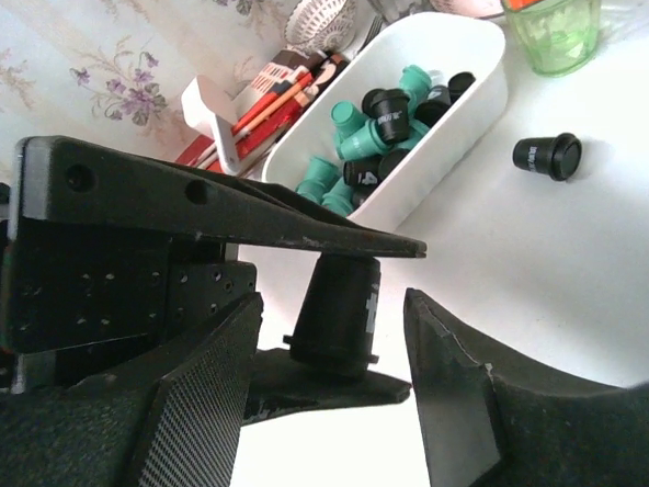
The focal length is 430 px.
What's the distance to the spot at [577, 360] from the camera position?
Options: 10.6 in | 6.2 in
10.6 in
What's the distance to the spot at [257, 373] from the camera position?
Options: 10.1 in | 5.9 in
5.9 in
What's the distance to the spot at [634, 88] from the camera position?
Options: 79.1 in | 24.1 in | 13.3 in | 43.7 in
13.3 in
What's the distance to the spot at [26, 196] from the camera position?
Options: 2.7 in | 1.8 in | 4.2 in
4.2 in
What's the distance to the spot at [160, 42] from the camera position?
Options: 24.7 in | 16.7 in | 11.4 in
24.7 in
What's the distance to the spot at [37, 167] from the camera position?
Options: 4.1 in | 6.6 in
4.1 in
